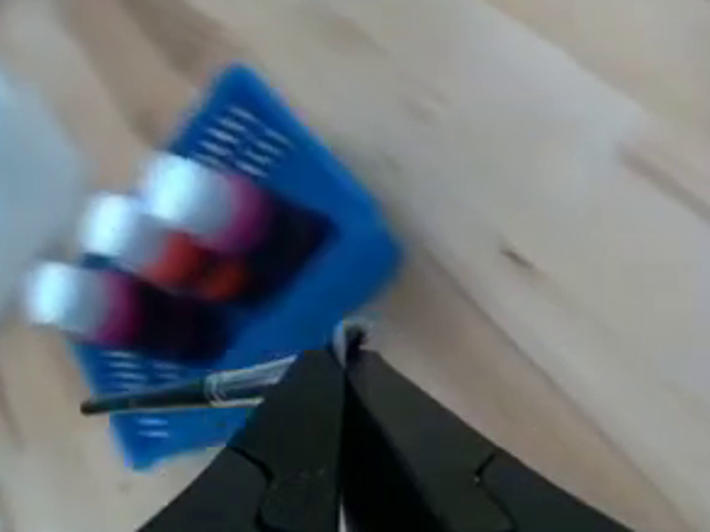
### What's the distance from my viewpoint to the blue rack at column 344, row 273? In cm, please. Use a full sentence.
The distance between the lens and the blue rack at column 344, row 273 is 31.4 centimetres.

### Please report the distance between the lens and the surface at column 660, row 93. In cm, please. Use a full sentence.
The surface at column 660, row 93 lies at roughly 30.6 centimetres from the camera.

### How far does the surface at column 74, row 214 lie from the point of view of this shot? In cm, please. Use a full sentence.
The range from the camera to the surface at column 74, row 214 is 48.4 centimetres.

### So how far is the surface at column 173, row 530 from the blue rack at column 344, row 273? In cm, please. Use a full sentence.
The actual distance between the surface at column 173, row 530 and the blue rack at column 344, row 273 is close to 25.6 centimetres.

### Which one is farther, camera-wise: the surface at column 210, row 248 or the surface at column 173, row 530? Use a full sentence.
In terms of distance to the camera, between the surface at column 210, row 248 and the surface at column 173, row 530 the larger belongs to the surface at column 210, row 248.

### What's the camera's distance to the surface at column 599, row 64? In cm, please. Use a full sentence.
Measured from the camera, the surface at column 599, row 64 is 32.1 centimetres away.

